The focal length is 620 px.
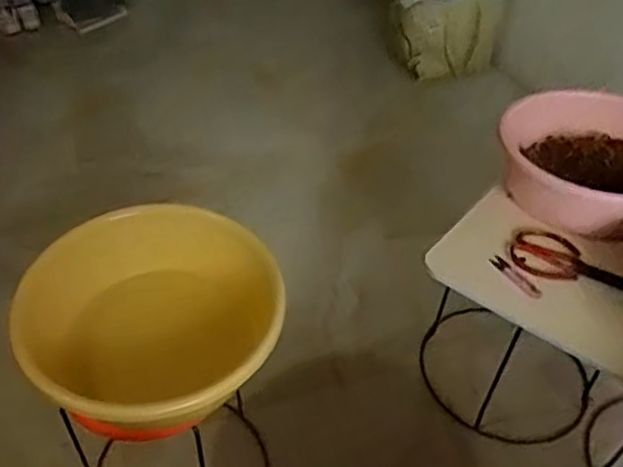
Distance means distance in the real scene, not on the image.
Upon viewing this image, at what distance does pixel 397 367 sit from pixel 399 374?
0.054 ft

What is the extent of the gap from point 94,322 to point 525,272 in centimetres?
69.6

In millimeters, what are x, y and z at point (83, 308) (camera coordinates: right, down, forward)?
(-369, 122, 965)

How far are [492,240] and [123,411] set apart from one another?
0.658 m

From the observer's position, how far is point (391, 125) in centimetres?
184.8

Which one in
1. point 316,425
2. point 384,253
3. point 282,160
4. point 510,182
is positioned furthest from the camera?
point 282,160

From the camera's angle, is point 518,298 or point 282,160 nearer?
point 518,298

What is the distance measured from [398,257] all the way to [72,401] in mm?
1013

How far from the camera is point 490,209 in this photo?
1.099 meters

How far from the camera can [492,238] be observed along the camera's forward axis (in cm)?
107.2

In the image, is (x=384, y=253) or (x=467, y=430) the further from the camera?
(x=384, y=253)

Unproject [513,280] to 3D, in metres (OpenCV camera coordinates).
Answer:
(0.317, 0.075, 1.041)

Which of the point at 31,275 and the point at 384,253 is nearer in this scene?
the point at 31,275

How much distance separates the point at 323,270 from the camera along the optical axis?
1.632 m

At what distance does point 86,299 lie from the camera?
969mm

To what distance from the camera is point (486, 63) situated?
2.065 metres

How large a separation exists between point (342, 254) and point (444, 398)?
1.449 ft

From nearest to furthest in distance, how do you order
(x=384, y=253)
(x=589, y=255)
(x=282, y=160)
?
(x=589, y=255), (x=384, y=253), (x=282, y=160)

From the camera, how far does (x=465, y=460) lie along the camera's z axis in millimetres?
1223

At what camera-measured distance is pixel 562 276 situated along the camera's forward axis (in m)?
1.038

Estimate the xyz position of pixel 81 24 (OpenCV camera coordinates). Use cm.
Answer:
(-81.3, -74.5, 210.0)

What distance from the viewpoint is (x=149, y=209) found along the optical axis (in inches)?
38.82

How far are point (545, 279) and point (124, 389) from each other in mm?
681
